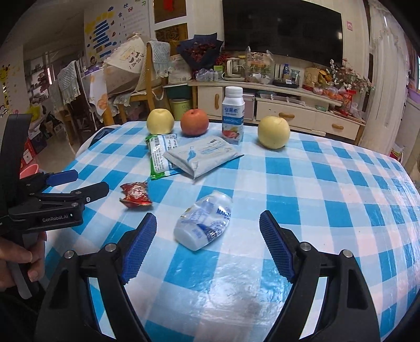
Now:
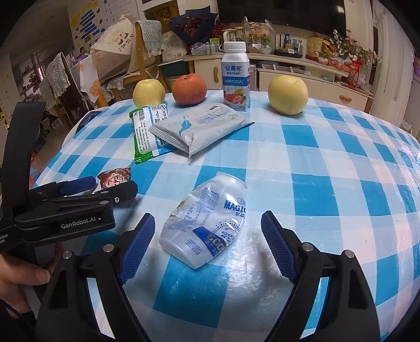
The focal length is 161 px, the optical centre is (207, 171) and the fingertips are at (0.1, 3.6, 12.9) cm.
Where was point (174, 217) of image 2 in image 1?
[183, 217]
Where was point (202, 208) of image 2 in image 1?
[202, 212]
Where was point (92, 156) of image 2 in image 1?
[111, 169]
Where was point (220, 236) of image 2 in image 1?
[213, 229]
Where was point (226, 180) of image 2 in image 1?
[219, 196]
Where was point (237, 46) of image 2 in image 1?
[235, 92]
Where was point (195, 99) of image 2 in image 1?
[198, 131]
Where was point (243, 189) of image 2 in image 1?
[230, 203]
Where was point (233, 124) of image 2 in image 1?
[227, 155]
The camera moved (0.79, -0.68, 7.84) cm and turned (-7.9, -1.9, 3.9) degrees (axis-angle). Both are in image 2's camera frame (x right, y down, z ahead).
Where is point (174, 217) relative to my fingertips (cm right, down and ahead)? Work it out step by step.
In image 1: (183, 217)
Lens distortion: small
Corrected for the turn = (183, 217) rotated by (7.9, 1.9, -3.9) degrees = (191, 195)
Parallax in y = 195 - 217 = -22 px
Pixels from centre = 195 - 171 = 24 px
Depth = (focal length * move down - pixels from centre * move ahead) / parallax = (161 * (-0.68) - 24 * 7.84) / (-22) = (-109.48 - 188.16) / (-22) = -297.64 / (-22) = 13.5 cm
Right of the camera ~ -2.9 cm
Down from the camera ~ 4.0 cm
From the fingertips = (right, down, depth) - fingertips = (-2.9, 4.0, 13.5) - (0.1, 3.6, 12.9) = (-3.0, 0.4, 0.6) cm
Between the fingers? maybe
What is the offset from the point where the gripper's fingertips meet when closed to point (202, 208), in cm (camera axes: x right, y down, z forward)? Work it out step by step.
In image 1: (202, 212)
Lens distortion: small
Corrected for the turn = (202, 212) rotated by (7.9, 1.9, -3.9) degrees = (209, 189)
Parallax in y = 189 - 208 = -19 px
Pixels from centre = 189 - 171 = 18 px
Depth = (focal length * move down - pixels from centre * move ahead) / parallax = (161 * (-0.68) - 18 * 7.84) / (-19) = (-109.48 - 141.12) / (-19) = -250.6 / (-19) = 13.2 cm
Right of the camera = (x - centre x) * depth / focal length = (202 - 207) * 13.2 / 161 = -0.4 cm
Down from the camera = (y - centre y) * depth / focal length = (208 - 171) * 13.2 / 161 = 3.0 cm
From the fingertips = (right, down, depth) - fingertips = (-0.4, 3.0, 13.2) - (0.1, 3.6, 12.9) = (-0.5, -0.6, 0.3) cm
Between the fingers? yes
